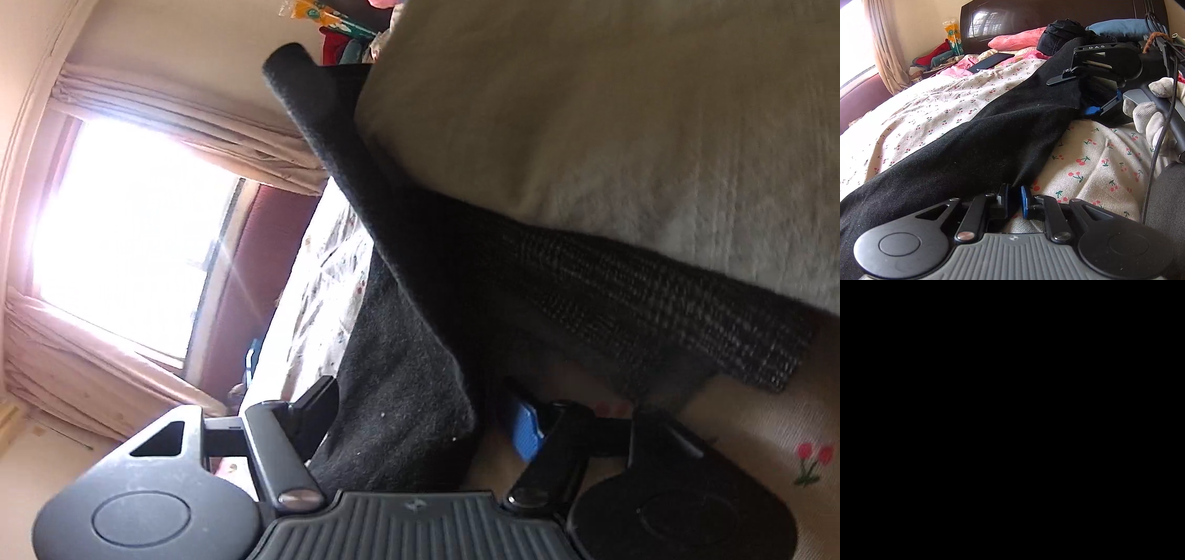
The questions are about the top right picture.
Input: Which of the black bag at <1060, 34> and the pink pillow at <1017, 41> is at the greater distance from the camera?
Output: the pink pillow
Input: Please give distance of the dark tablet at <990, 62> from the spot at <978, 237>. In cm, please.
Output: about 82 cm
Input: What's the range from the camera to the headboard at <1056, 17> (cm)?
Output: about 73 cm
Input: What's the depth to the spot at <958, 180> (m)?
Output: about 0.15 m
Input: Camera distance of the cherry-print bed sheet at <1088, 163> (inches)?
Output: about 7 in
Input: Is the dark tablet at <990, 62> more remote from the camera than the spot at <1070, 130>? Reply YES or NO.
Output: YES
